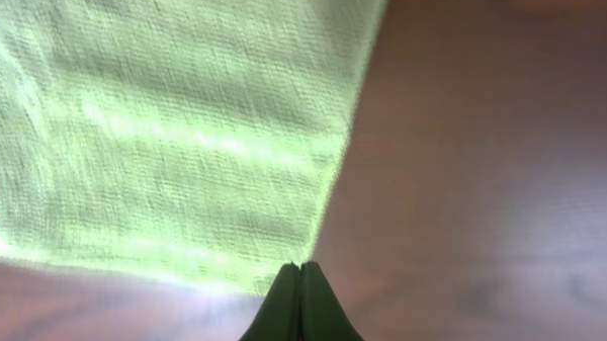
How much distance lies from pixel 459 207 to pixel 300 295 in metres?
0.174

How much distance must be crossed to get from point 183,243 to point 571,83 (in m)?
0.248

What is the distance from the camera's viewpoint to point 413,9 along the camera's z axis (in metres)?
0.167

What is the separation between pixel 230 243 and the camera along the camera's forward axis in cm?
20.5

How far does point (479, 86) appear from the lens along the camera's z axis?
0.609 feet

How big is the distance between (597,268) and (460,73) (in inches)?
7.61

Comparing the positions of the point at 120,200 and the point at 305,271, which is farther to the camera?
the point at 120,200

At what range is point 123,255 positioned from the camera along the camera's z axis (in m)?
0.200

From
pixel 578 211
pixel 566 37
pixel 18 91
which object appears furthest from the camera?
pixel 578 211

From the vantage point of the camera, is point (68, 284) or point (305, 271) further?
point (68, 284)

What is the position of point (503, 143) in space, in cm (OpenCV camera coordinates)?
(12.1, -1.7, 20.0)

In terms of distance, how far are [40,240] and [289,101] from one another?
0.556 ft

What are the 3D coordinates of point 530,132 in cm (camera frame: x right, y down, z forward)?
(13.7, -2.3, 20.0)

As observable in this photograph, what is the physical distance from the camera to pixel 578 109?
0.198 metres

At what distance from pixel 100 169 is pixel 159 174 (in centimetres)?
3.1

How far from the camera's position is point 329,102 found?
0.589ft

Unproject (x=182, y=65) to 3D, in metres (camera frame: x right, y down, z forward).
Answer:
(-0.061, -0.053, 0.163)

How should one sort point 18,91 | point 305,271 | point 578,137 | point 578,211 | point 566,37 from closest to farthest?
point 305,271 → point 18,91 → point 566,37 → point 578,137 → point 578,211

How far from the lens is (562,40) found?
18.1 centimetres

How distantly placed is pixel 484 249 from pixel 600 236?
0.280 ft

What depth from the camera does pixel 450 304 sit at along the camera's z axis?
24.7 centimetres

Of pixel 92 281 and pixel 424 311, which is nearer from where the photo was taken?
pixel 92 281

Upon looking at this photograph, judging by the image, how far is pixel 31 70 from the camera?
0.156 metres
